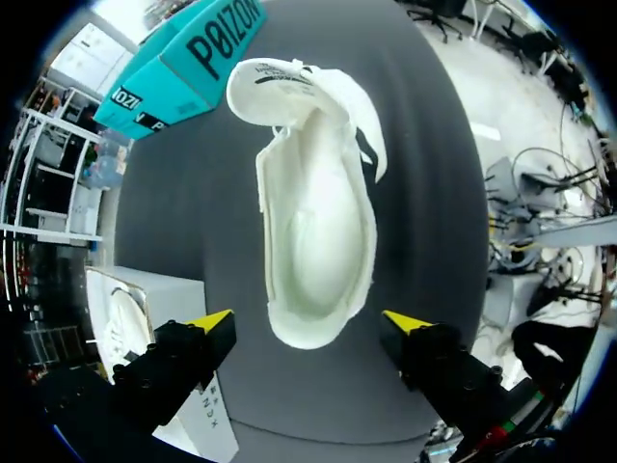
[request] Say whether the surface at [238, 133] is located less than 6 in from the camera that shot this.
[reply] No
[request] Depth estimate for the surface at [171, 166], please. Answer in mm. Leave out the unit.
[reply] 285
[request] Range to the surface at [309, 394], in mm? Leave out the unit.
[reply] 213
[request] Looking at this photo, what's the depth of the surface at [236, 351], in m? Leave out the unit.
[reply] 0.236
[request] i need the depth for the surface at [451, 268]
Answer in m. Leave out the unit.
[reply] 0.194
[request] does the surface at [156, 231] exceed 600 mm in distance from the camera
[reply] No
